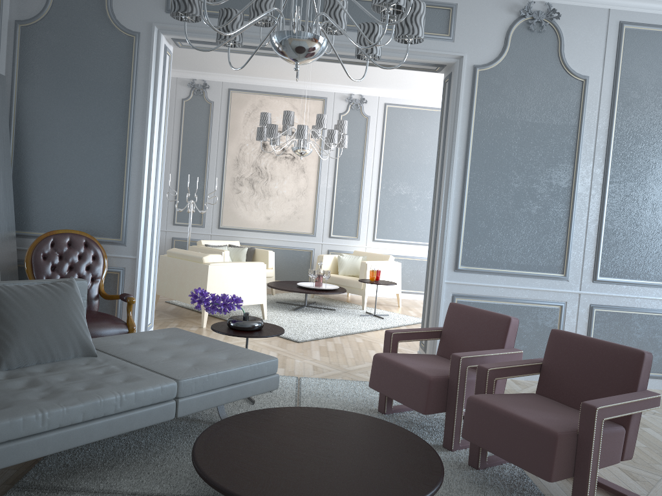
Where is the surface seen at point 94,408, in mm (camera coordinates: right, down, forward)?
(-819, 590, 1983)

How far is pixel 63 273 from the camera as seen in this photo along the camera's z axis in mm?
3603

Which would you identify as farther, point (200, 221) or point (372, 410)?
point (200, 221)

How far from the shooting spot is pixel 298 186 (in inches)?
299

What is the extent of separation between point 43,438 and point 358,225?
5.99 metres

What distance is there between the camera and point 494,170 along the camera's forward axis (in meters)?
4.02

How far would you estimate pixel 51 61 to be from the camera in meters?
3.84

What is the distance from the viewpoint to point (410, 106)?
7597 millimetres

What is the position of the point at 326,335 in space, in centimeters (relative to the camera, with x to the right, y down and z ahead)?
(-4, 85, 499)

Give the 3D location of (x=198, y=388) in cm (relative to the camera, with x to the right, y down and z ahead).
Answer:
(-54, 62, 236)

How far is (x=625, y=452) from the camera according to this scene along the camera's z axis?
7.55 ft

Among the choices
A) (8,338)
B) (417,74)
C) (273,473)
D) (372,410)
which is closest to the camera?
(273,473)

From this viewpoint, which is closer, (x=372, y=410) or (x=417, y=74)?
(x=372, y=410)

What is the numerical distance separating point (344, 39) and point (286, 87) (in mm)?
3696

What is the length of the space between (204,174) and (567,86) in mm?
4829

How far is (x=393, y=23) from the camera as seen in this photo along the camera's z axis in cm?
213

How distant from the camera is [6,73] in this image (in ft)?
12.6

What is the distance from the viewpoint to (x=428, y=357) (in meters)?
3.10

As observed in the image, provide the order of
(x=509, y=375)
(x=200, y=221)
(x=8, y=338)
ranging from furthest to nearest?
(x=200, y=221)
(x=509, y=375)
(x=8, y=338)

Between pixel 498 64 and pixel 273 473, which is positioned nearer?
pixel 273 473

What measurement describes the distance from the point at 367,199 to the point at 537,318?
384cm

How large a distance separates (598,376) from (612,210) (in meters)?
2.01

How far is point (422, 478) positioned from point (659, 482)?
1389 mm
